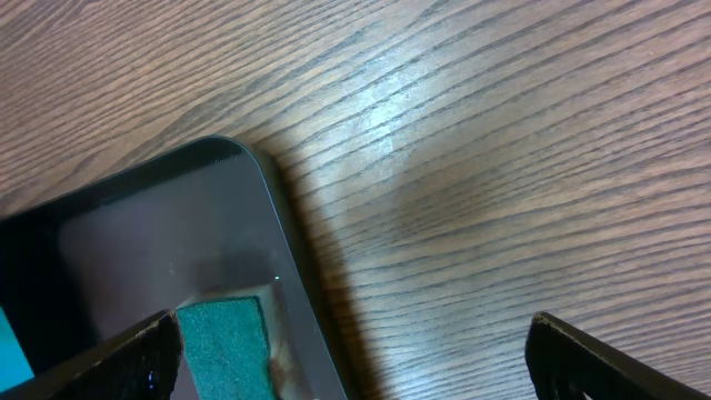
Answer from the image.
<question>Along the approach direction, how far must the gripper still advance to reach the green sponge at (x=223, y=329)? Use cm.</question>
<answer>Around 8.4cm to go.</answer>
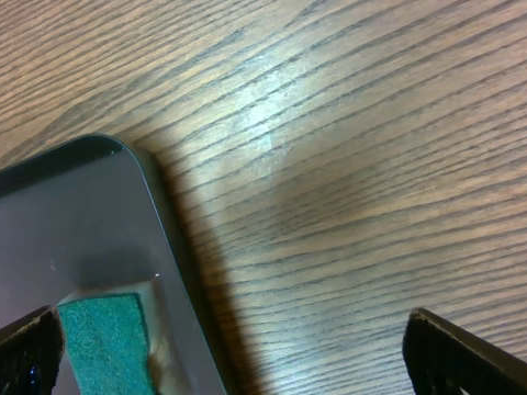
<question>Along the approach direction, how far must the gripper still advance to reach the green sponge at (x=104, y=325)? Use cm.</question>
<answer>Around 8.4cm to go.</answer>
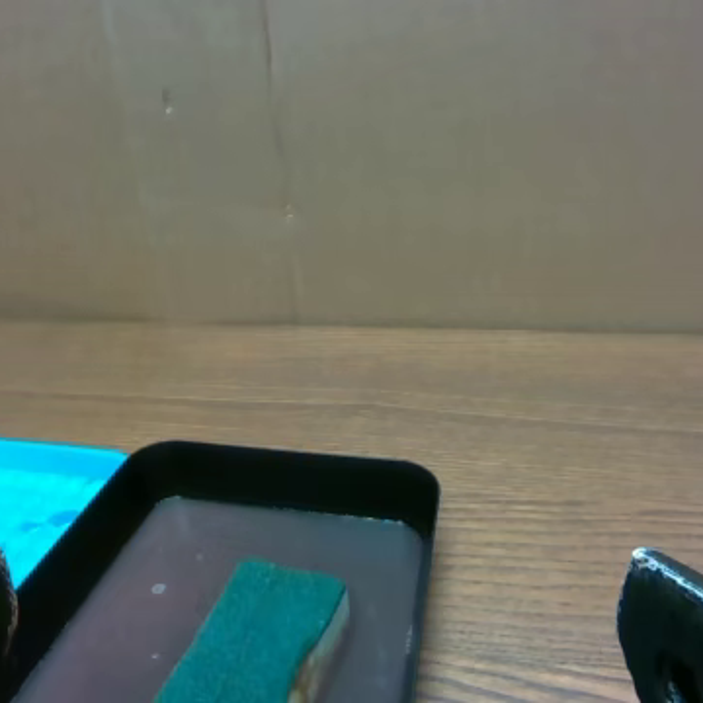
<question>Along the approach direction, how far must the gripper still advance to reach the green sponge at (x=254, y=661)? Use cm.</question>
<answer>Around 11.0cm to go.</answer>
